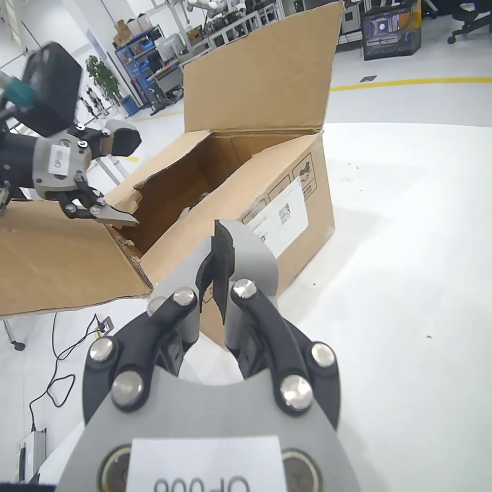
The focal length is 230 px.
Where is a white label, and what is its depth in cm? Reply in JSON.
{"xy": [282, 221], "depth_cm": 25.7}
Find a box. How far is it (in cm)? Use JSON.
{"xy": [251, 147], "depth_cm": 34.1}
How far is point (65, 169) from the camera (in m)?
0.234
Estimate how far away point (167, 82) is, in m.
4.886
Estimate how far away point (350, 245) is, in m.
0.305
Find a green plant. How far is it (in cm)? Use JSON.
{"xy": [104, 79], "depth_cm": 576.3}
